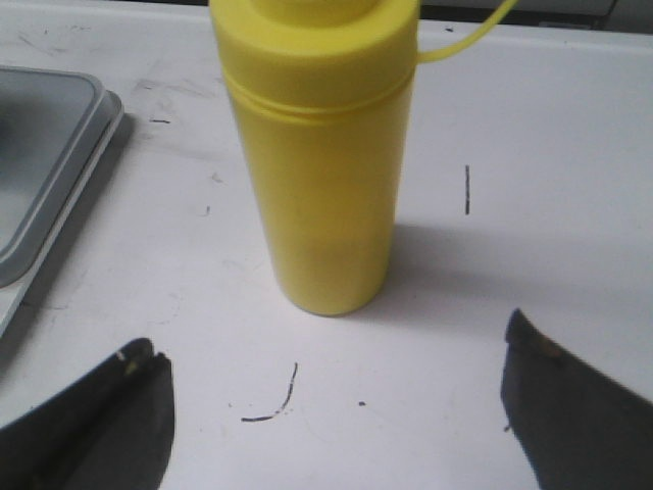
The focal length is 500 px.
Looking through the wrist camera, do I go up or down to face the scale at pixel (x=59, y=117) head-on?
Direction: up.
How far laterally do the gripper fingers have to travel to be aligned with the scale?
For the scale: 6.3 inches to the left.
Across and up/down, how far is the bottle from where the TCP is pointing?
It needs 0.2 inches to the left and 2.5 inches up.
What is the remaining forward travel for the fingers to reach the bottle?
Approximately 1.6 inches.
